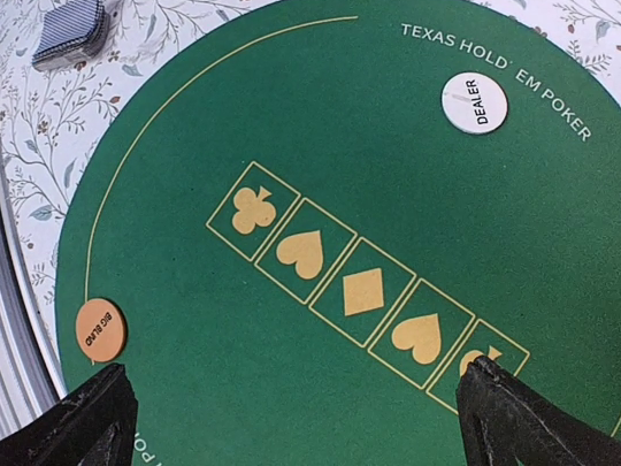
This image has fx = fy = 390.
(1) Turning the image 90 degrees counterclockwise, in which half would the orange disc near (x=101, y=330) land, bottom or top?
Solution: bottom
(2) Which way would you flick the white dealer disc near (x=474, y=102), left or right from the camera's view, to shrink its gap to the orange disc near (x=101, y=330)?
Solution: left
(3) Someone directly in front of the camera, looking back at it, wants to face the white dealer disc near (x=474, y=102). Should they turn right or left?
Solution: left
